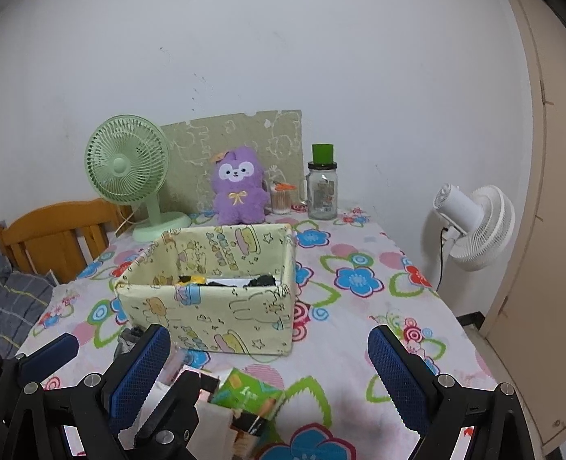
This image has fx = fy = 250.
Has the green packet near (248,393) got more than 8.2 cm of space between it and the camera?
Yes.

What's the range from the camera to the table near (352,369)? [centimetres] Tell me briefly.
I'd say 22.9 cm.

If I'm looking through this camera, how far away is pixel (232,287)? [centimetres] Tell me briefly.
Estimated at 21.5 cm.

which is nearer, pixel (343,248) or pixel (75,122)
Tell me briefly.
Going with pixel (343,248).

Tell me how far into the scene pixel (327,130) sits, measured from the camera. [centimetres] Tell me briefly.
About 66.8 cm.

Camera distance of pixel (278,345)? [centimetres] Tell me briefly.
The depth is 24.1 cm.

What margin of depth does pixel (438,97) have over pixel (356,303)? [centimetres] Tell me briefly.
My estimate is 29.1 cm.

